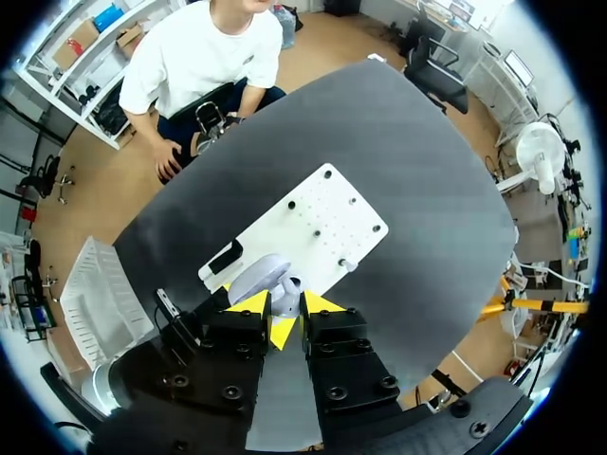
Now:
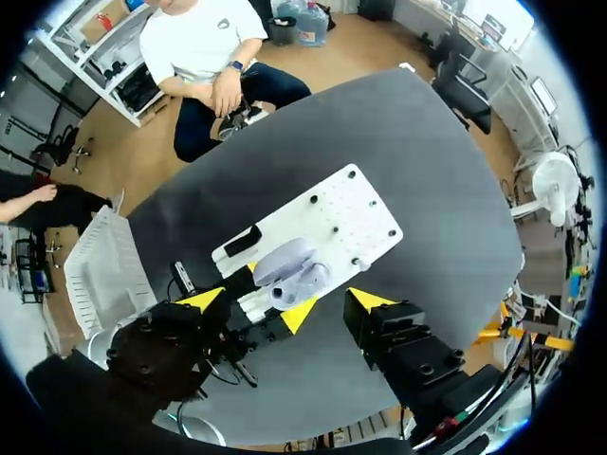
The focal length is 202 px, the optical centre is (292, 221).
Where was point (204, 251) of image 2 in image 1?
[191, 271]
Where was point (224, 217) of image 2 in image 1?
[205, 234]
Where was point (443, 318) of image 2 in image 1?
[442, 307]
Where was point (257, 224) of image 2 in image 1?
[237, 238]
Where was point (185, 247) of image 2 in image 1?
[171, 270]
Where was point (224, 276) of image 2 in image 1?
[210, 294]
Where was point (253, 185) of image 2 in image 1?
[230, 198]
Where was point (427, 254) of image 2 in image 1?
[416, 245]
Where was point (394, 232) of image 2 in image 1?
[378, 227]
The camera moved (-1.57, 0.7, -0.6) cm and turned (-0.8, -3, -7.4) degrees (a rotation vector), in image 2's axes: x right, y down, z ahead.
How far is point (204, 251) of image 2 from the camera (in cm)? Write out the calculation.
Match in image 1: (191, 271)
Lens distortion: too large to triangulate
Depth ≈ 33.6 cm
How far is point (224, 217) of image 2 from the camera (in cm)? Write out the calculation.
Match in image 1: (205, 234)
Lens distortion: too large to triangulate
Depth ≈ 34.3 cm
